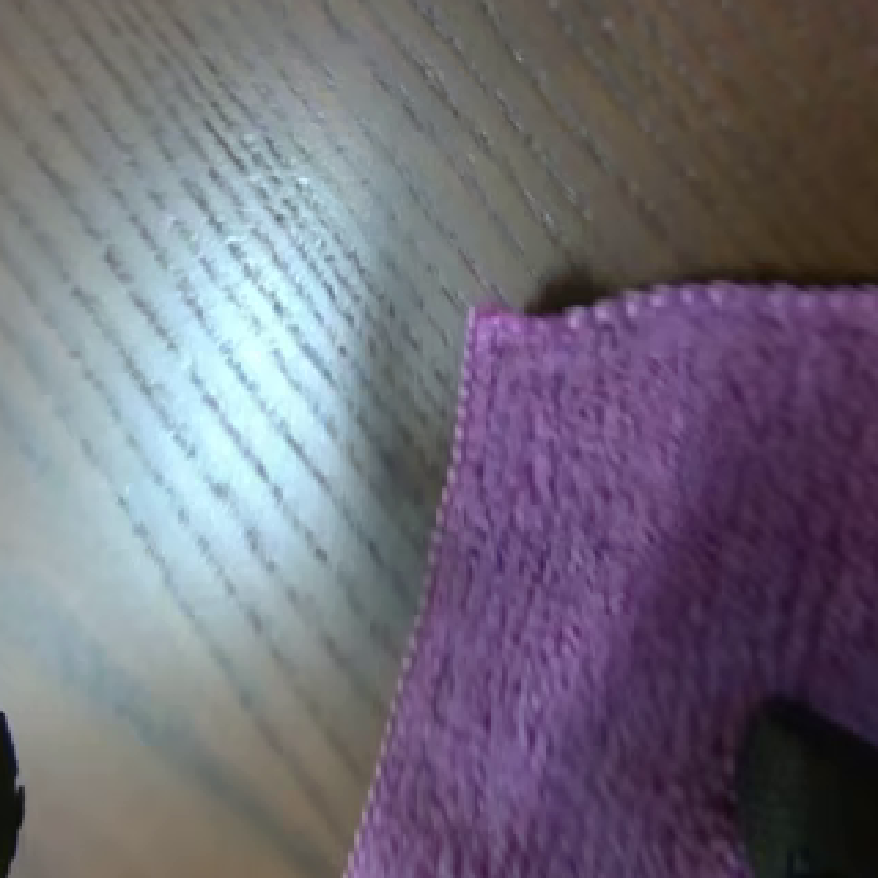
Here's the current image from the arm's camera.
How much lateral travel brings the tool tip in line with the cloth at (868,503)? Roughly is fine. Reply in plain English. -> Lining my fingers up with the cloth at (868,503) takes a sideways move of 0.05 metres right.
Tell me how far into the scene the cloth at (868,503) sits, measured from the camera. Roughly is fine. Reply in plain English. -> Measured from the camera, the cloth at (868,503) is 0.09 metres away.
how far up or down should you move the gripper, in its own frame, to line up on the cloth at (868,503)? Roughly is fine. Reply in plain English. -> Aligning the fingers with the cloth at (868,503), as seen in the wrist camera, takes a vertical move of 0.03 metres up.
